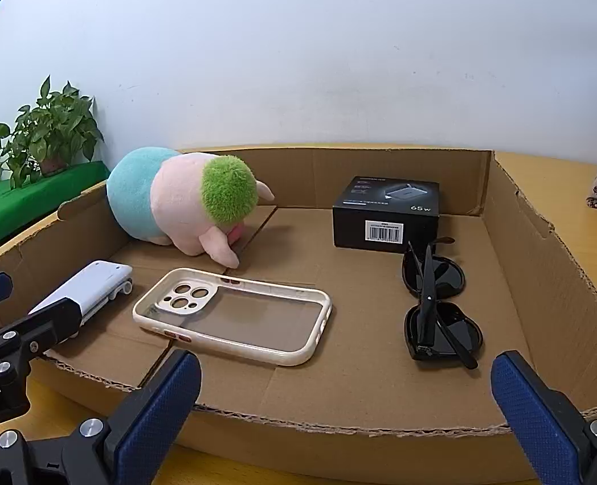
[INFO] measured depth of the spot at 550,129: 693mm.
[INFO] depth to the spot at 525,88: 672mm.
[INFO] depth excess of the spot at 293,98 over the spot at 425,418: 713mm.
